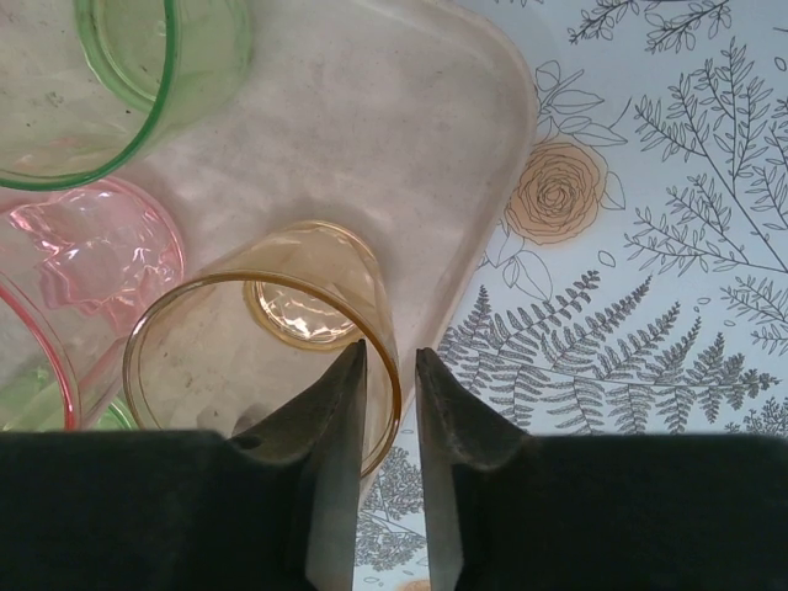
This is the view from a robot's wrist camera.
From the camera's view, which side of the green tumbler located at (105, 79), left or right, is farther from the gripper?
left
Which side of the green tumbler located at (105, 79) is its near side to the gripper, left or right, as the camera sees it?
right
